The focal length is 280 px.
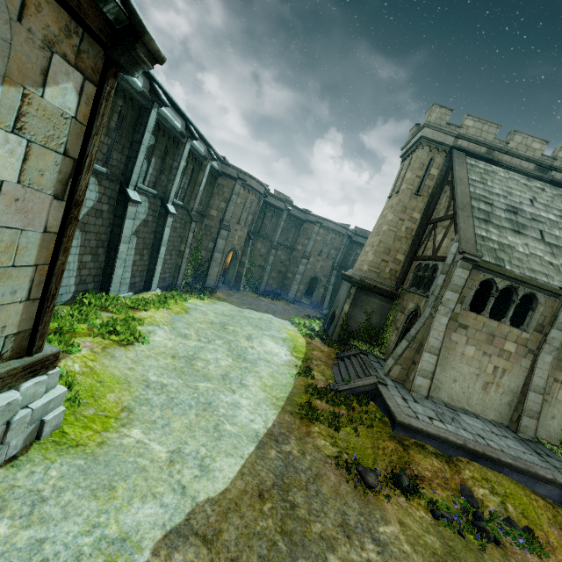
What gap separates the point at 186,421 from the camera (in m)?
7.62

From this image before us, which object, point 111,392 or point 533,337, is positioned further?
point 533,337

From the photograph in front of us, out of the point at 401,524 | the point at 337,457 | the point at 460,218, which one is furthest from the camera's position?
the point at 460,218

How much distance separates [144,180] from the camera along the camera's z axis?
1417 cm

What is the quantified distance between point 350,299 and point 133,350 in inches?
520

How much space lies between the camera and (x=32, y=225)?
4258 millimetres

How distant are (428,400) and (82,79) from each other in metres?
15.1

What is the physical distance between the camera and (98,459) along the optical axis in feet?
18.7

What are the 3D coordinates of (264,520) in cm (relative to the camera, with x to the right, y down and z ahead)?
(-33, 486, 571)

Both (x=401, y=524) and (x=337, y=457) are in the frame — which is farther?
(x=337, y=457)

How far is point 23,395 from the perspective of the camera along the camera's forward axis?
4.82 meters

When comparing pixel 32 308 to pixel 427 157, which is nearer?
pixel 32 308

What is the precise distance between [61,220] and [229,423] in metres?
6.59

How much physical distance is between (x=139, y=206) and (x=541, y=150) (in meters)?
23.8

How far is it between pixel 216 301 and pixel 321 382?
10.6 m

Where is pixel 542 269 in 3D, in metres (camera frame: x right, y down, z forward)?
(12.21, -0.55, 13.13)

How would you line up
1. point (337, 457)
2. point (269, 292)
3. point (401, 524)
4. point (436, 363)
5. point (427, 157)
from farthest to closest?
point (269, 292), point (427, 157), point (436, 363), point (337, 457), point (401, 524)

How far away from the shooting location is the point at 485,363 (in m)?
13.1

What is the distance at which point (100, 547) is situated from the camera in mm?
4344

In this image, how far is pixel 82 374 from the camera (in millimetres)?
7645

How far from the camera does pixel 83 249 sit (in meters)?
11.4

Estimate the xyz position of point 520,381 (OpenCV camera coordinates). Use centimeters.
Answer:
(1105, 464, 1298)

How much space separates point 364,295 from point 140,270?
45.3ft
